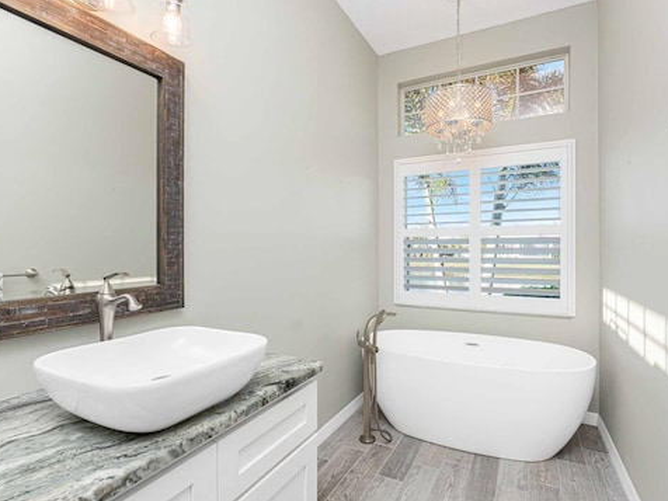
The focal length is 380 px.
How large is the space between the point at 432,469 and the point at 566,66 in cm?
293

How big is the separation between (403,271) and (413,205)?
1.87ft

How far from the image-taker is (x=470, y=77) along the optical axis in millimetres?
3135

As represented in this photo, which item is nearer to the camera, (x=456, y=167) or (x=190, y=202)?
(x=190, y=202)

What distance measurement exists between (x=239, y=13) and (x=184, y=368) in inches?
63.4

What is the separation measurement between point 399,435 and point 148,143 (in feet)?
7.40

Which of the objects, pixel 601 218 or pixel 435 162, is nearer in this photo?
pixel 601 218

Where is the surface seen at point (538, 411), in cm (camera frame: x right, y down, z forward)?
(113, 89, 209)

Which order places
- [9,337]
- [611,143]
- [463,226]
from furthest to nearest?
[463,226]
[611,143]
[9,337]

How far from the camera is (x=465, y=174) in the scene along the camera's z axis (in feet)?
10.0

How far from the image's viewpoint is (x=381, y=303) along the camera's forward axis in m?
3.36

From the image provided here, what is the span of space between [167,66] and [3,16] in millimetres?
494

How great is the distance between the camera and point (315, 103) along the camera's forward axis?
2.43 metres

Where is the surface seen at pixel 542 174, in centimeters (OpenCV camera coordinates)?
(154, -56, 281)

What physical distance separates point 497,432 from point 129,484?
82.3 inches

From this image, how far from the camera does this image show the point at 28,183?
1088mm

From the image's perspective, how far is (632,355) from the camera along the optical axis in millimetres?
1889

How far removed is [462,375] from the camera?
2.23 m

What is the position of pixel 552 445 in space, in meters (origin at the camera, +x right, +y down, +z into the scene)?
(1.24, 1.10, 2.15)

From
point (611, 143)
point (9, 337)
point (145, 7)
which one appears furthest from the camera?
point (611, 143)

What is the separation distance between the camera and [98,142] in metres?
1.27

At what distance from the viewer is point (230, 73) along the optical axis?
177cm

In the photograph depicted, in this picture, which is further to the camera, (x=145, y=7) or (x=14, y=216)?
(x=145, y=7)
